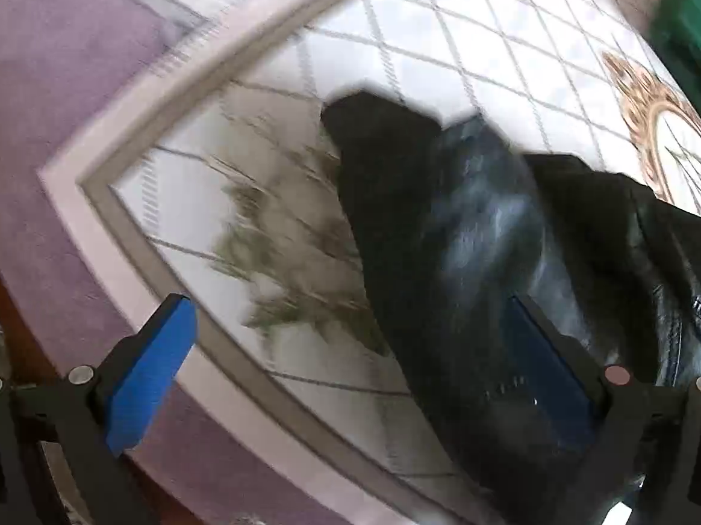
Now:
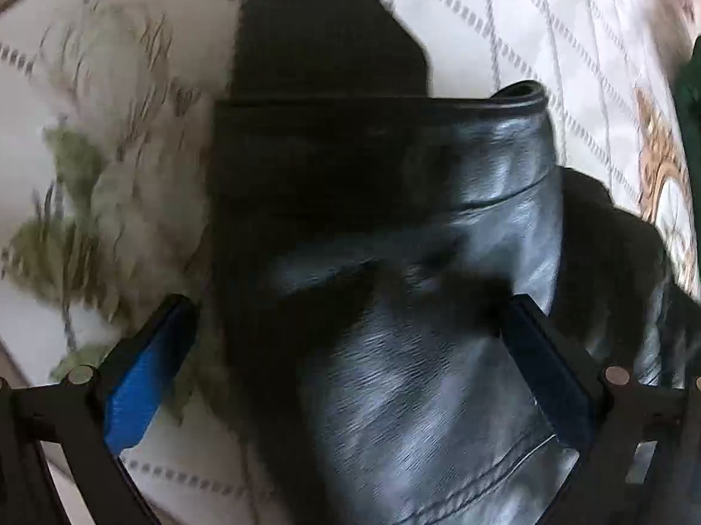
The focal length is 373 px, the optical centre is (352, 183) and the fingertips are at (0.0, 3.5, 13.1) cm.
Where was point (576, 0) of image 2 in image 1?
[524, 11]
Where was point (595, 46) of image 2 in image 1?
[551, 39]
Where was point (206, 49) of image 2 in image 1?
[301, 130]
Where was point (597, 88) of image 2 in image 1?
[561, 71]
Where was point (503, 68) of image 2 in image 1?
[478, 90]
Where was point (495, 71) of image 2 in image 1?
[471, 97]
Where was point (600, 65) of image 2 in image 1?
[559, 52]
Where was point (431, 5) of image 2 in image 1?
[417, 67]
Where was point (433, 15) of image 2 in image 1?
[421, 73]
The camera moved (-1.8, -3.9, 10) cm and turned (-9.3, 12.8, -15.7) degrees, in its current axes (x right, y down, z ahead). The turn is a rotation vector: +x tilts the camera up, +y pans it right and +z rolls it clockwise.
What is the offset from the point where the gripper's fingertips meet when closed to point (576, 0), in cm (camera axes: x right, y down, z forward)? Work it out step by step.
Same point in image 1: (524, 11)
Lens distortion: too large to triangulate
Depth by eye ≈ 20.4 cm
Right of the camera ≈ 15.8 cm
Down from the camera ≈ -12.9 cm
From the fingertips = (right, down, depth) - fingertips = (15.8, -12.9, 20.4) - (0.0, 3.5, 13.1) = (15.8, -16.4, 7.3) cm
Is that point where the fingertips would close? no
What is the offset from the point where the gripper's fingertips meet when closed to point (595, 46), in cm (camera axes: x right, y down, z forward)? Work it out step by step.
Same point in image 1: (551, 39)
Lens distortion: too large to triangulate
Depth by eye ≈ 21.0 cm
Right of the camera ≈ 17.3 cm
Down from the camera ≈ -9.7 cm
From the fingertips = (right, down, depth) - fingertips = (17.3, -9.7, 21.0) - (0.0, 3.5, 13.1) = (17.3, -13.2, 7.9) cm
Is that point where the fingertips would close? no
